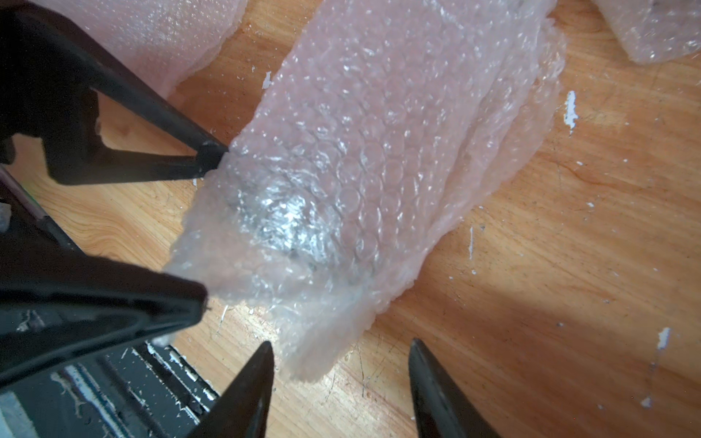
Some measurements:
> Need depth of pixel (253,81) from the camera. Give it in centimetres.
25 centimetres
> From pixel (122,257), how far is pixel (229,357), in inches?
6 inches
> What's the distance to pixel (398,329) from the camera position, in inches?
6 inches
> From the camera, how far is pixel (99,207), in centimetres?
25 centimetres
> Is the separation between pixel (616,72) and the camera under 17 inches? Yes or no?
yes
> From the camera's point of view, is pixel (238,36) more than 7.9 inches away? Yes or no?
yes
